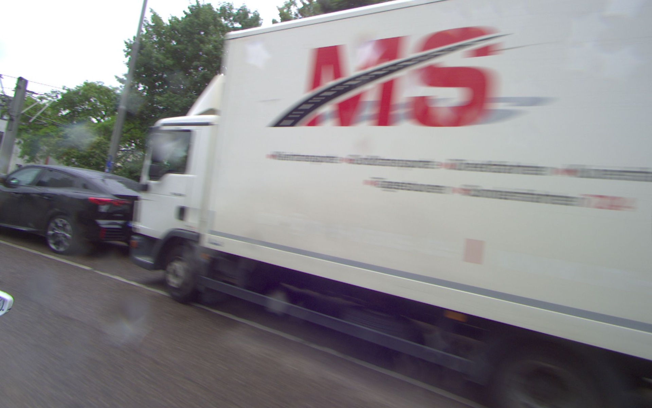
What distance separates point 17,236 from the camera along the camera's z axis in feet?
23.6

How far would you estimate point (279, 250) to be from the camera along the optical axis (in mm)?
3427

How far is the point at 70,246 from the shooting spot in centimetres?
608

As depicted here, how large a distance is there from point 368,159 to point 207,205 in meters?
2.38

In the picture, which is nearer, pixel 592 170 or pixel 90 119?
pixel 592 170

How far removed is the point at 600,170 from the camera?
2246 millimetres

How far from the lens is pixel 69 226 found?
613 cm

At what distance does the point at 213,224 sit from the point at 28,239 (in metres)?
5.83

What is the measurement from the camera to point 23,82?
17927 mm

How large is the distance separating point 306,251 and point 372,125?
4.31ft

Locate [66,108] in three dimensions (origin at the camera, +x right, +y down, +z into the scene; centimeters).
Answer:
(-2309, -886, 2959)

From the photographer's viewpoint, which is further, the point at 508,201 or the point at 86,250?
the point at 86,250

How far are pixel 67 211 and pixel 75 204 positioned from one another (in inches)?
6.6

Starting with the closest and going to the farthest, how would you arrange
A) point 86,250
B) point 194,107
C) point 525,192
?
point 525,192
point 194,107
point 86,250

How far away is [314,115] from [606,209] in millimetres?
2464

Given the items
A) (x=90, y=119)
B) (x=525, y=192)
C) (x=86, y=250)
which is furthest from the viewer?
(x=90, y=119)

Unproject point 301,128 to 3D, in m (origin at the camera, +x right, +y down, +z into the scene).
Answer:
(-0.27, -0.84, 3.45)

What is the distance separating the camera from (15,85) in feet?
58.4

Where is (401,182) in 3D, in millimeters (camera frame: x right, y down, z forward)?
(638, -255, 2897)

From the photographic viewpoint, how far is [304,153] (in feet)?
11.2

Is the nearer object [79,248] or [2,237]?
[79,248]

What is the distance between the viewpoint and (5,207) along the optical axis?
6.53 metres

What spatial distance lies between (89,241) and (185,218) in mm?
2917
